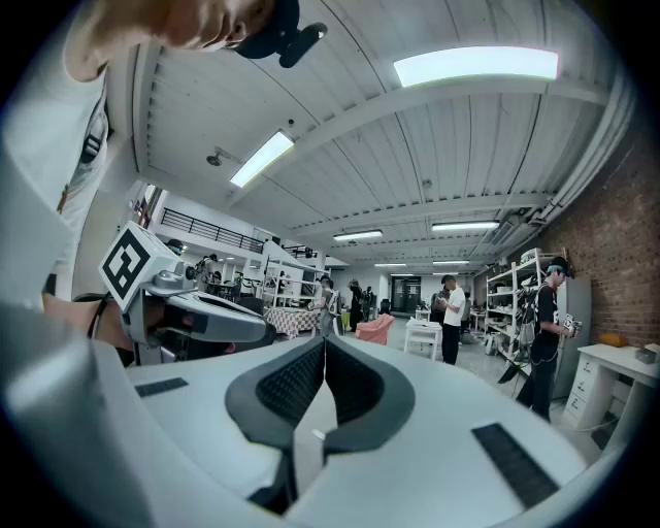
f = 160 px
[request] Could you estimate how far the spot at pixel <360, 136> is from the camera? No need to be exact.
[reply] Approximately 143 cm
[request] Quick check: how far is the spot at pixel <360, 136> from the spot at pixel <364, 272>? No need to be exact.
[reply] Approximately 443 cm
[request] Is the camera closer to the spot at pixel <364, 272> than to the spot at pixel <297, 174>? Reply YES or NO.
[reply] NO
